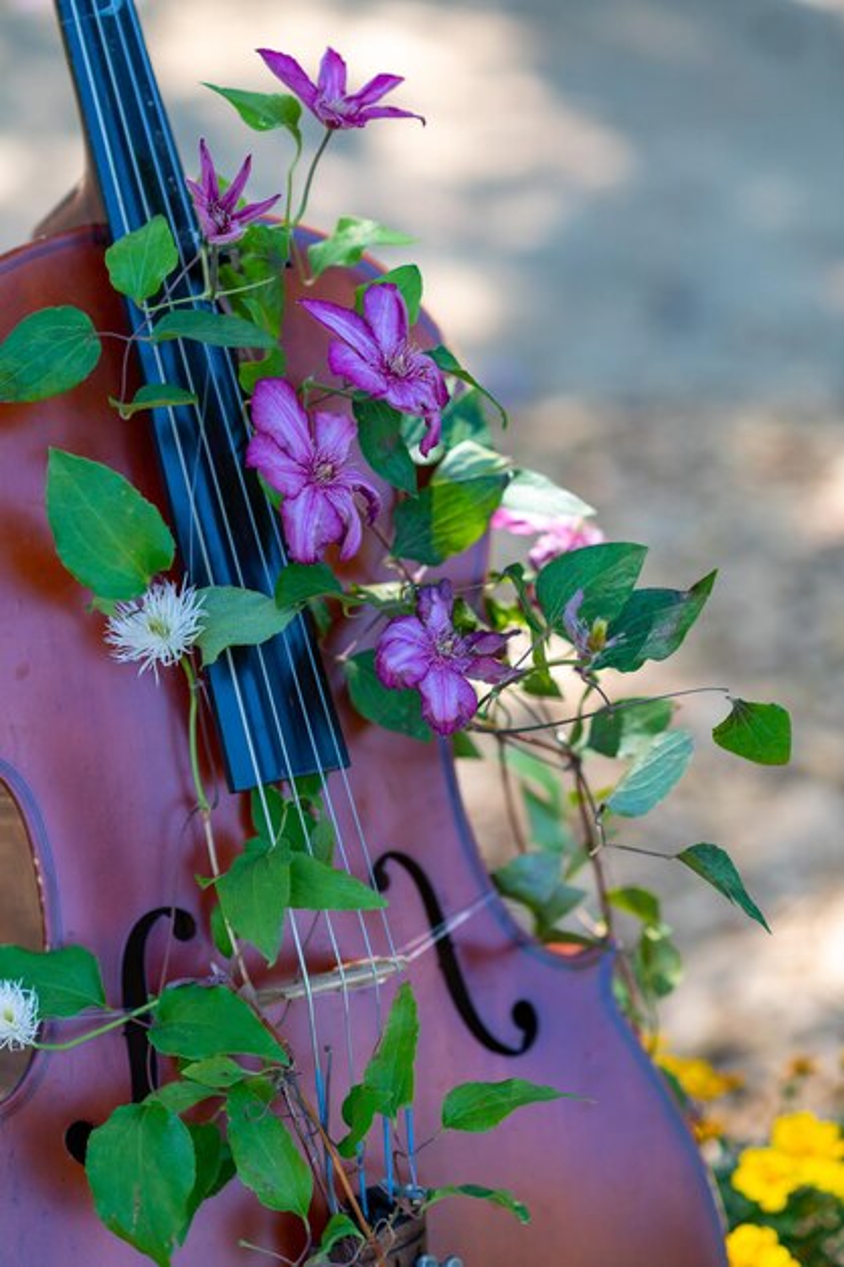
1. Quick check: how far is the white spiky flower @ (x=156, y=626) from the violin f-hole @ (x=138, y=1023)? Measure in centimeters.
~20.2 cm
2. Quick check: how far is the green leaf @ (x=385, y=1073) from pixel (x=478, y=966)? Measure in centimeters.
~25.9 cm
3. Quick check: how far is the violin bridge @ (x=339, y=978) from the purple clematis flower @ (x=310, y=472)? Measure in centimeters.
~27.9 cm
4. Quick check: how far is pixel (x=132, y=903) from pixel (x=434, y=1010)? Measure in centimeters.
~19.7 cm
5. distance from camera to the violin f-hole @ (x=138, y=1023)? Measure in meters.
~1.411 m
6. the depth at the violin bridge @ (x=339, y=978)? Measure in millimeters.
~1480 mm
